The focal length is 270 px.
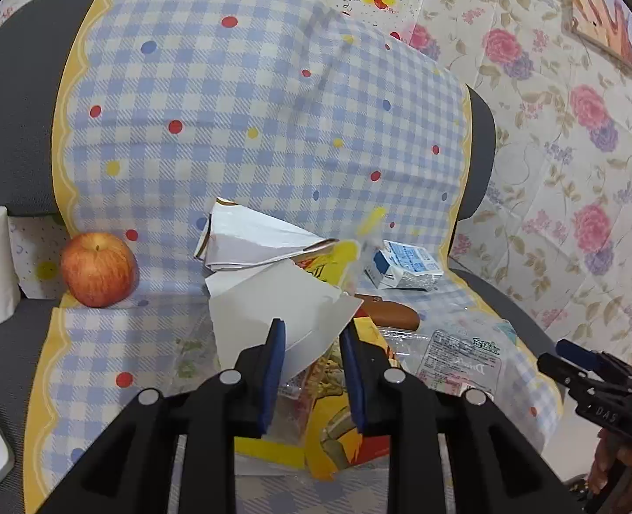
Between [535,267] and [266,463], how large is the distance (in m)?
0.650

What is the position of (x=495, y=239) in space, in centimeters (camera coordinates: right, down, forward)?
(42.8, -4.4, 53.9)

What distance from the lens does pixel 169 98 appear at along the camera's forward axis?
177mm

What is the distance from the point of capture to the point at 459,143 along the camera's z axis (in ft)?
1.249

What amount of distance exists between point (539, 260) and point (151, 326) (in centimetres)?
71.3

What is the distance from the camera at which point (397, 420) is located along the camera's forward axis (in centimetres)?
6.1

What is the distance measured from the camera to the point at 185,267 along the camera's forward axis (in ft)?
0.886

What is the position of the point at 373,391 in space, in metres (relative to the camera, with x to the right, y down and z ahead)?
(0.018, 0.041, 0.074)

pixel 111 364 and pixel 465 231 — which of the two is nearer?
pixel 111 364

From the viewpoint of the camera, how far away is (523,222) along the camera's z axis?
481mm

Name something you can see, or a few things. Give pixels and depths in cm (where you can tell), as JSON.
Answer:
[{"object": "white card", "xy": [276, 311]}, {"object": "red apple", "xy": [97, 267], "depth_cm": 18.1}, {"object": "white paper bag", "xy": [250, 241]}]

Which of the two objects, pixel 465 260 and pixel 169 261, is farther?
pixel 465 260

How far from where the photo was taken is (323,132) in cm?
27.3

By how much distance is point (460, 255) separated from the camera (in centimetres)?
61.7

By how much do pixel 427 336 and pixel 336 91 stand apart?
295mm

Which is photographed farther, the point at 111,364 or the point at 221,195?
the point at 221,195

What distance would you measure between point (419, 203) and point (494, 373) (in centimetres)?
27.0

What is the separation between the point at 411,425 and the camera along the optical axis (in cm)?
5.5
